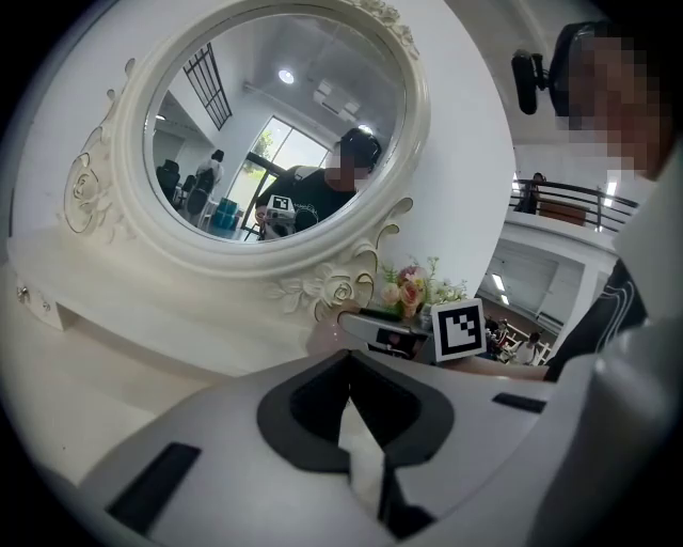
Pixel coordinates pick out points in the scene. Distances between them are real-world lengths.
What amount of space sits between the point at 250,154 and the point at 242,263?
0.17 metres

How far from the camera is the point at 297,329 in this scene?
0.29m

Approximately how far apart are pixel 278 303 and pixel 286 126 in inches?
11.88

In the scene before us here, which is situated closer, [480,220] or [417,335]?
[417,335]

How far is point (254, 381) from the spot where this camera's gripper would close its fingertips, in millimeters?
69

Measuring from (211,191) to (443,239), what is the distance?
0.54 m

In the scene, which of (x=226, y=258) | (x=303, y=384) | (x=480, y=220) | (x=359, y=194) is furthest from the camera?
(x=480, y=220)

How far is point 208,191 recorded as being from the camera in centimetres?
19.1

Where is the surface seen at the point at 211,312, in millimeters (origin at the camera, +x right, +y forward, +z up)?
(-213, 216, -66)

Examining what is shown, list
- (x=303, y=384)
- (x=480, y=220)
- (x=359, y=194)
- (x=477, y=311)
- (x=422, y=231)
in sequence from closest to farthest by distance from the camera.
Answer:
(x=303, y=384) < (x=477, y=311) < (x=359, y=194) < (x=422, y=231) < (x=480, y=220)

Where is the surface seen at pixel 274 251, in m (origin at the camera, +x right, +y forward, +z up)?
(-0.100, 0.225, 0.030)

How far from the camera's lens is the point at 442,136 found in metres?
0.29

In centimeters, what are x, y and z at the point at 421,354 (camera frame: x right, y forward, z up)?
(9.9, 17.9, -10.4)

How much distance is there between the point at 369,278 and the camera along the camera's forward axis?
319mm

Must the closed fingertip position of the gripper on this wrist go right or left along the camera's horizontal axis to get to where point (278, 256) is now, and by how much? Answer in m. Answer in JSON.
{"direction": "left", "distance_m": 0.104}

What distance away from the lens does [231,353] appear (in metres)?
0.18

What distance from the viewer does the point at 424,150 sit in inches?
11.40

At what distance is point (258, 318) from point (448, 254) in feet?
1.75

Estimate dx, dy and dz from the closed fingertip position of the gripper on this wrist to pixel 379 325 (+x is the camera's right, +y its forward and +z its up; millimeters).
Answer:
(41, 96, -18)

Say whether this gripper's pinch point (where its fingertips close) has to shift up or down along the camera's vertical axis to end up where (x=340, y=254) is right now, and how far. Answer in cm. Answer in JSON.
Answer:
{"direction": "up", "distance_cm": 8.4}

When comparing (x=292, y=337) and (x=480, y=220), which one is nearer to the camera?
(x=292, y=337)

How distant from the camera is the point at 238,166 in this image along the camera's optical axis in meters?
0.20

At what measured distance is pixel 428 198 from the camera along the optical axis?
0.34 m

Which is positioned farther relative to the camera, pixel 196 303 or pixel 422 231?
pixel 422 231

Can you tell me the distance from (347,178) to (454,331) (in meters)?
0.27

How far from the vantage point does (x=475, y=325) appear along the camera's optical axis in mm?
154

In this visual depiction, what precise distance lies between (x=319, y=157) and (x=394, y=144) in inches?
5.78
